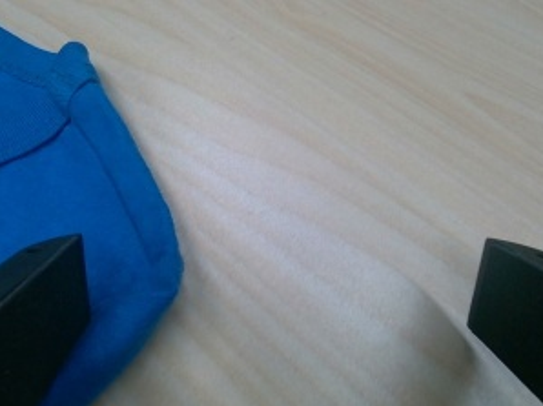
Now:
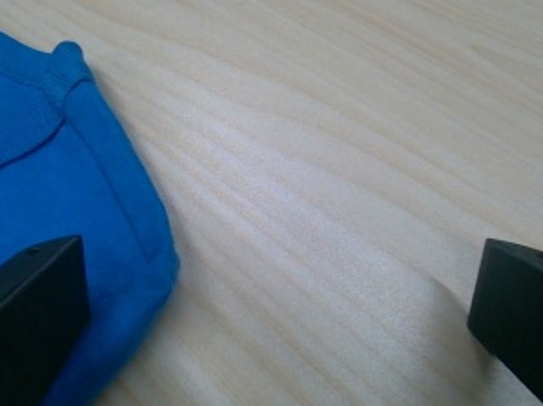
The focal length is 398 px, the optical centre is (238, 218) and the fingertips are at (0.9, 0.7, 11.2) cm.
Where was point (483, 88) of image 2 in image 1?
[479, 139]
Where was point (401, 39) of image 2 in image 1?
[396, 82]
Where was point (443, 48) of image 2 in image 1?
[438, 95]
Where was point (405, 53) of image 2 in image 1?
[400, 98]
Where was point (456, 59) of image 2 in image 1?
[451, 107]
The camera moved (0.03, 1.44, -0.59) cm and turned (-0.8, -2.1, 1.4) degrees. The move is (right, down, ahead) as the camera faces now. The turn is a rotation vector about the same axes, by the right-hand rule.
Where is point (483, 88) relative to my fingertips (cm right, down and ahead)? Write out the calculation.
Match in image 1: (479, 139)
Lens distortion: small
Without the rotation = (479, 139) rotated by (0.8, 2.1, -1.4) degrees = (498, 125)
Shift in y = 125 - 88 = 37 px
Pixels from centre = 125 - 218 = -93 px
Depth = (focal length × move down - pixels from centre × move ahead) / shift = (398 × 1.44 - (-93) × (-0.59)) / 37 = (573.12 - 54.87) / 37 = 518.25 / 37 = 14.0 cm
Right of the camera = (x - centre x) × depth / focal length = (483 - 238) × 14.0 / 398 = 8.6 cm
Down from the camera = (y - centre y) × depth / focal length = (88 - 218) × 14.0 / 398 = -4.6 cm
Offset = (right, down, depth) - fingertips = (8.6, -4.6, 14.0) - (0.9, 0.7, 11.2) = (7.7, -5.3, 2.8) cm
Between the fingers? no
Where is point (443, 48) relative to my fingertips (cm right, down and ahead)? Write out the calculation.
Match in image 1: (438, 95)
Lens distortion: small
Without the rotation = (438, 95) rotated by (0.8, 2.1, -1.4) degrees = (454, 81)
Shift in y = 81 - 48 = 33 px
Pixels from centre = 81 - 218 = -137 px
Depth = (focal length × move down - pixels from centre × move ahead) / shift = (398 × 1.44 - (-137) × (-0.59)) / 33 = (573.12 - 80.83) / 33 = 492.29 / 33 = 14.9 cm
Right of the camera ≈ 7.8 cm
Down from the camera ≈ -6.5 cm
Offset = (right, down, depth) - fingertips = (7.8, -6.5, 14.9) - (0.9, 0.7, 11.2) = (6.9, -7.2, 3.7) cm
Between the fingers? no
